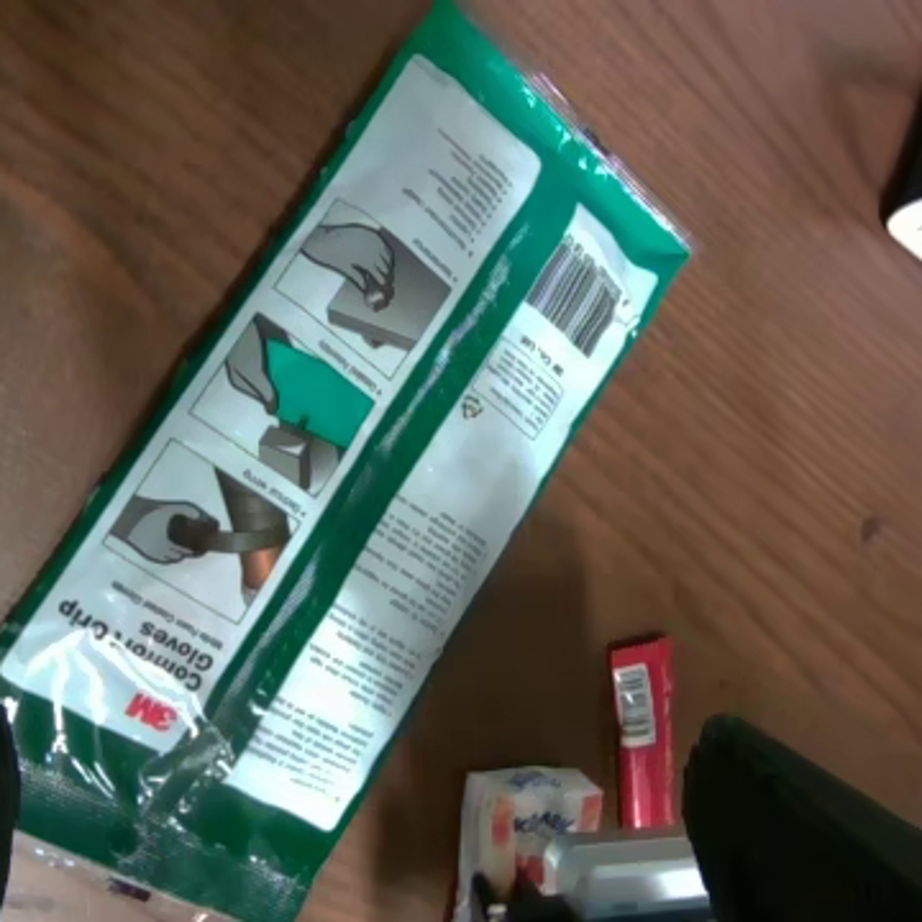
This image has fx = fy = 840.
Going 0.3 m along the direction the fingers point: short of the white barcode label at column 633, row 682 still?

No.

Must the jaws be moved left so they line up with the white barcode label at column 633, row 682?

No.

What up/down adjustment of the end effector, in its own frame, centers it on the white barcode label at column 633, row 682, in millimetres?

Down: 158 mm.

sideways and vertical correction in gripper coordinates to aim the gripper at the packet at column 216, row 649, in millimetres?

Left: 45 mm, down: 98 mm.

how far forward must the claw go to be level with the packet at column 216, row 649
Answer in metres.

~0.142 m.

